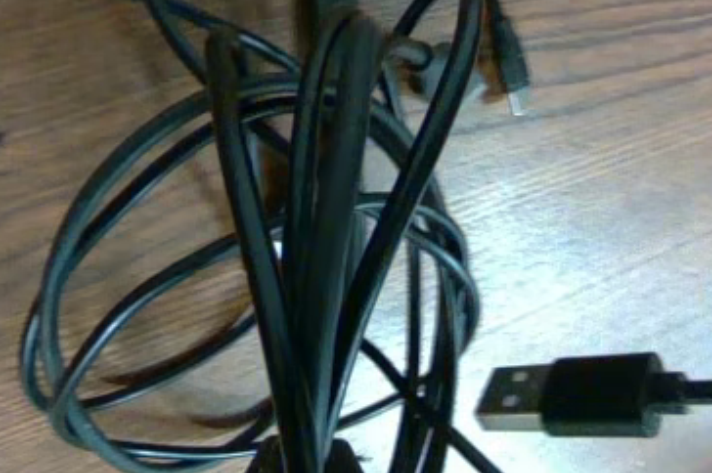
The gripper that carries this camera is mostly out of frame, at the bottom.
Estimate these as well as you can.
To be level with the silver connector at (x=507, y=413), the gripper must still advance 1.4 centimetres.
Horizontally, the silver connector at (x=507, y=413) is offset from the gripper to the right.
